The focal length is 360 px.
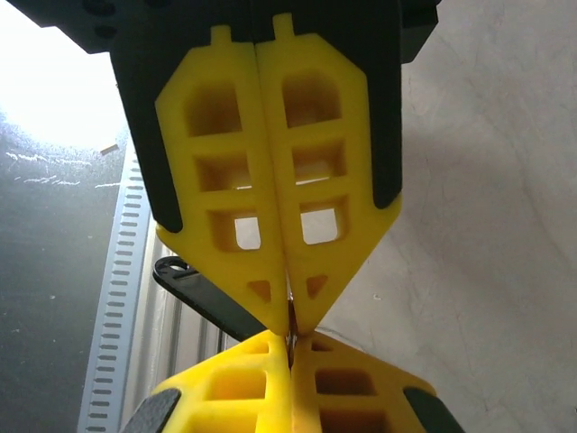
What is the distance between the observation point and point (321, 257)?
0.073 meters

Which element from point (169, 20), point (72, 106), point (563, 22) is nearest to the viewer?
point (169, 20)

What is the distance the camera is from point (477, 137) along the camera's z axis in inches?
17.61

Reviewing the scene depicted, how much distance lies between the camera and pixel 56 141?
0.417 m

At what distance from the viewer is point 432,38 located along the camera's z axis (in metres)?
0.480

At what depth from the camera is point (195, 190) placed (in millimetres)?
68

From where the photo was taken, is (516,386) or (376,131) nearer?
(376,131)

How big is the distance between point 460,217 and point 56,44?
54.8cm

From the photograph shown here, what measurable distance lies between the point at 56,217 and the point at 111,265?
85 millimetres

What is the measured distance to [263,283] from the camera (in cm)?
7.7

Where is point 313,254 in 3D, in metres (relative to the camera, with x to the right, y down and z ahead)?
(0.006, 0.008, 0.073)

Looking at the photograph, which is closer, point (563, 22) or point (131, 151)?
point (131, 151)

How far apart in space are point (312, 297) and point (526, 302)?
1.406 ft

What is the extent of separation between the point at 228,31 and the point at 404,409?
70mm

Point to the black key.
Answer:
(200, 295)

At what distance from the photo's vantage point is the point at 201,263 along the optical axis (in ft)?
0.240

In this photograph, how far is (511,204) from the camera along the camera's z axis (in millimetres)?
428

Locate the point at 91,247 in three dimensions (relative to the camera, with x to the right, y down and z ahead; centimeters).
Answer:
(-21.3, 3.3, 39.0)
